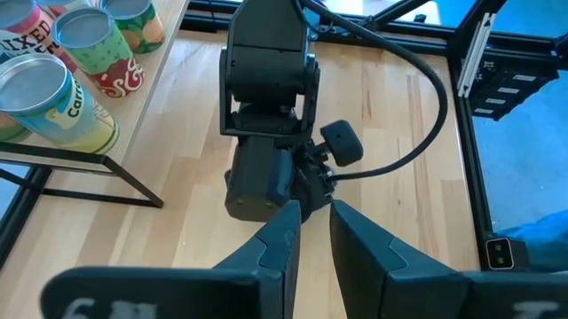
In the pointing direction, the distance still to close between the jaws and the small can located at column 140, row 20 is 31 centimeters.
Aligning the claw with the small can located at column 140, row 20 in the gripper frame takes 20 centimeters to the left and 10 centimeters up.
